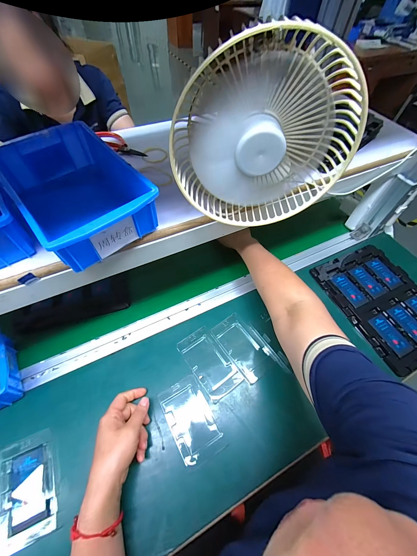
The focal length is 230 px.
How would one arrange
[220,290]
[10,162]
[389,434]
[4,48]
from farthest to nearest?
[4,48]
[220,290]
[10,162]
[389,434]

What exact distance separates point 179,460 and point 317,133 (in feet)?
1.644

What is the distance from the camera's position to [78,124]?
331 millimetres

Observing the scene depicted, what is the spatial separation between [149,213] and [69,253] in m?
0.100

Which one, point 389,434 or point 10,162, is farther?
point 10,162

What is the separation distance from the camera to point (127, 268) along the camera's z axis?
1.128 feet

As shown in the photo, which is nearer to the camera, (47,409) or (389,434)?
(389,434)

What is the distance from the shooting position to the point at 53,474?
34.6cm

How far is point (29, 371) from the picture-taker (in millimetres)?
430

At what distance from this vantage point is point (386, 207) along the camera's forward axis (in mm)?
582

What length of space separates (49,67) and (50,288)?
80.2 cm

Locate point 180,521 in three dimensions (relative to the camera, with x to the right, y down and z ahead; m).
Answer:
(-0.039, 0.344, 0.326)

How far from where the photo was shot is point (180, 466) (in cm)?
36.0

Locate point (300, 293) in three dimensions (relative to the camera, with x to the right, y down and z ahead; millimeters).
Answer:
(151, 25, 378)

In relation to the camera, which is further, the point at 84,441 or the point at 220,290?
the point at 220,290

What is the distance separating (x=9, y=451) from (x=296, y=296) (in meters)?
0.507

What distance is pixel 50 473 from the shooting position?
34.6cm

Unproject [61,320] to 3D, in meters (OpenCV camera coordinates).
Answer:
(-0.307, 0.090, 0.485)

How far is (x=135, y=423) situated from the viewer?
0.338 m

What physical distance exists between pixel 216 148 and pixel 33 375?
1.617ft

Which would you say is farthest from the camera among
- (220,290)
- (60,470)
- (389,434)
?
(220,290)

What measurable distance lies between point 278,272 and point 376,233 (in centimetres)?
42.6

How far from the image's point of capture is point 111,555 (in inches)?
10.75
